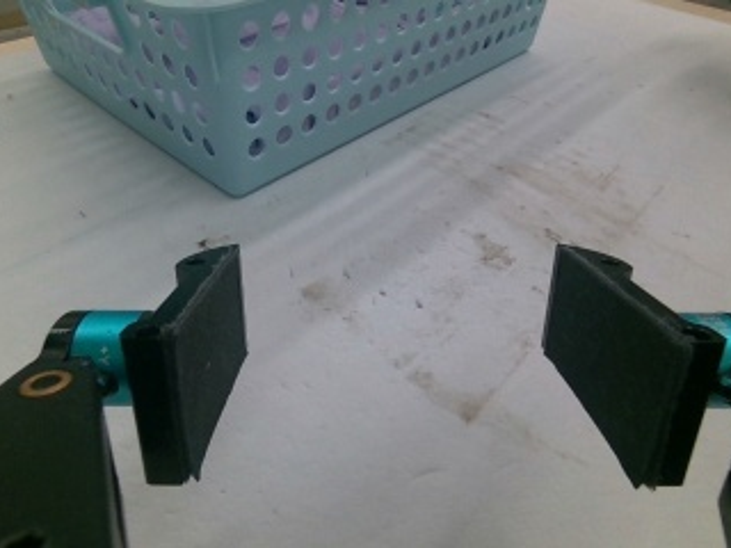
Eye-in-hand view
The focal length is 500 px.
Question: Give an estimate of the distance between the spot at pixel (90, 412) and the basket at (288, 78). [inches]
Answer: 6.7

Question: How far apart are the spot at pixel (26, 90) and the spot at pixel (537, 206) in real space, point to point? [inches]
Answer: 11.5

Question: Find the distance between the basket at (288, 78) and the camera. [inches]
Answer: 7.9

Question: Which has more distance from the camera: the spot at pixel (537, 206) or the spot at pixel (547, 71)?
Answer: spot at pixel (547, 71)

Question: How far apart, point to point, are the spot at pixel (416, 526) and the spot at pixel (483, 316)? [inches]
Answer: 3.1

